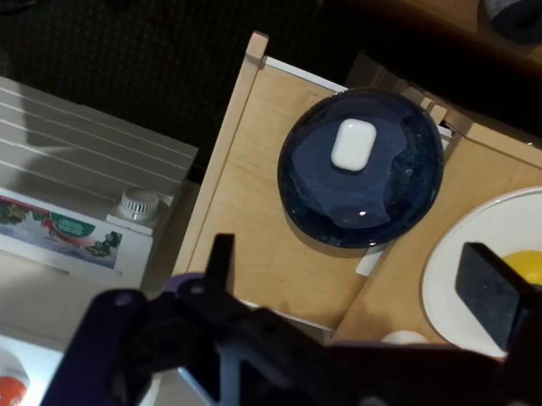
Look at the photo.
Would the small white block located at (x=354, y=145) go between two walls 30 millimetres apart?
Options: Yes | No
No
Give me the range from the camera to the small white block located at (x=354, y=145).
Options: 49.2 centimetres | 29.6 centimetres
49.2 centimetres
